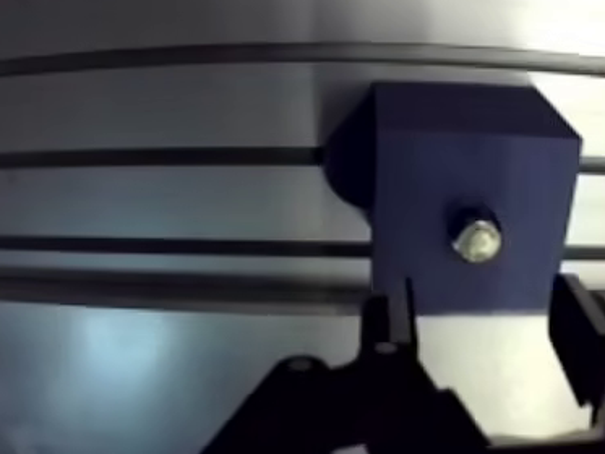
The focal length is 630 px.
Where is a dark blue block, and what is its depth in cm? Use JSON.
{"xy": [474, 195], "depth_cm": 22.1}
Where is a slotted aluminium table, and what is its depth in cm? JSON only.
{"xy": [96, 104], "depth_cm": 27.2}
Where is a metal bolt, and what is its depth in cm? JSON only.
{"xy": [474, 235], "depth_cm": 22.2}
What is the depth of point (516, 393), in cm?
35.0
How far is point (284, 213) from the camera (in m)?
0.302
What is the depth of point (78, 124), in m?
0.276
